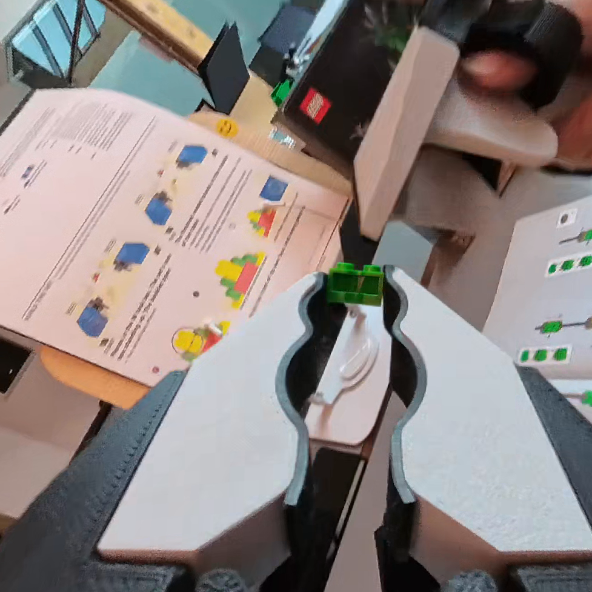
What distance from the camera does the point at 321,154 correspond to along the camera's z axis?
547mm

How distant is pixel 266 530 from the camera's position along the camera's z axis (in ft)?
0.23

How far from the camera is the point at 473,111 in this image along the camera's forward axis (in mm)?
155

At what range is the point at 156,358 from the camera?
19.74 inches

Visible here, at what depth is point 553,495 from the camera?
0.212 feet

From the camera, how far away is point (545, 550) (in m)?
0.06

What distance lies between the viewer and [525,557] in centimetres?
5.8

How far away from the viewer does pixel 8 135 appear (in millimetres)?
637

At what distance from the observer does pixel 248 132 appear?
595mm
